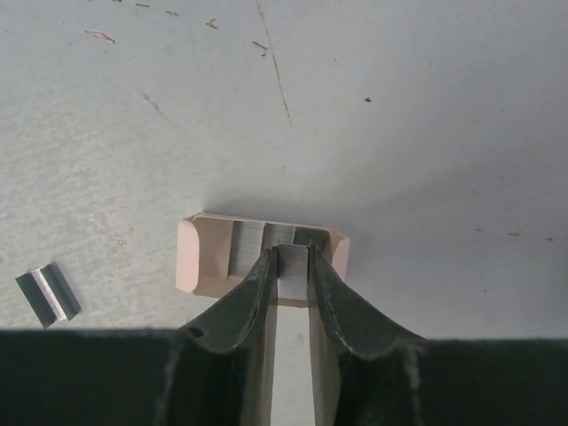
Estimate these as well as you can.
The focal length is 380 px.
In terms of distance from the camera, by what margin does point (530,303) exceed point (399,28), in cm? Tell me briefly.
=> Something like 2.4 cm.
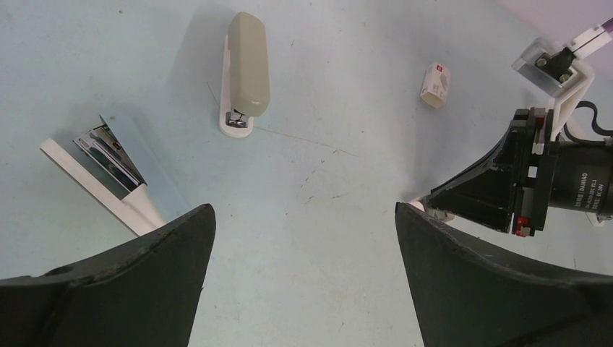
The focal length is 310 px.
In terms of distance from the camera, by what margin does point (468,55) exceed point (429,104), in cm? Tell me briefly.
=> Something like 7.2 cm.
